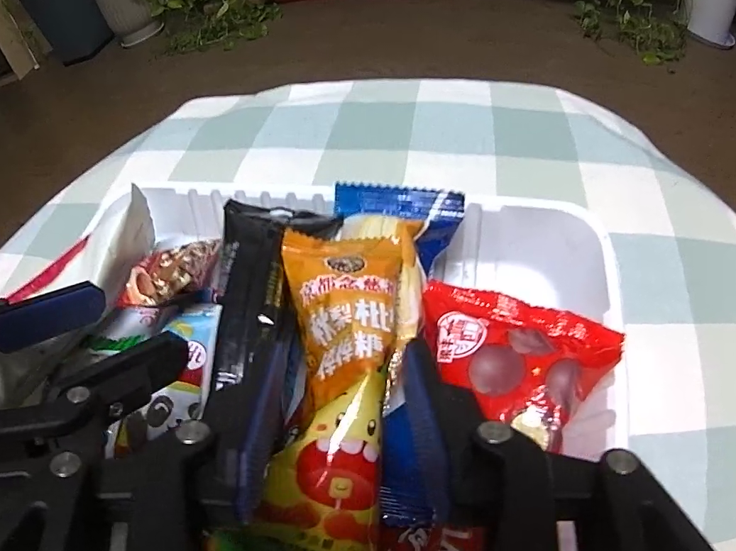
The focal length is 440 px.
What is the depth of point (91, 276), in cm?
18.5
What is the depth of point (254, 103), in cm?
34.5
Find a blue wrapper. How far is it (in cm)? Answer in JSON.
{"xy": [397, 203], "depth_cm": 17.5}
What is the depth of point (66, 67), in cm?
188.5
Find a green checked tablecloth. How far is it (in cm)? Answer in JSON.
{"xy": [695, 353], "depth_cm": 14.4}
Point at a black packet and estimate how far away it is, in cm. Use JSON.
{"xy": [248, 296], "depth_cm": 14.7}
